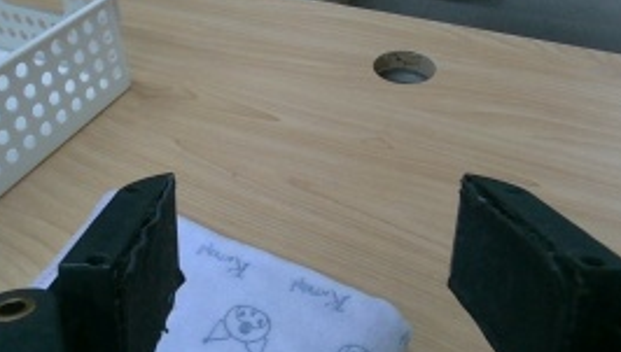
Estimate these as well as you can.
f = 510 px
Depth-wise, the spot at pixel (82,166) or the spot at pixel (603,287): which comes first?
spot at pixel (603,287)
What distance is there between the spot at pixel (372,94) and the spot at pixel (52,115)? I need it in cm. Just the number.
22.9
nearer the camera? the spot at pixel (33,78) or the spot at pixel (150,78)
spot at pixel (33,78)
How far back from the lens is the spot at pixel (73,47)? I need it in cm. Just the number.
32.5
So how far away from us is the spot at pixel (372,94) in this picture? I need it in cm. Just the number.
39.0
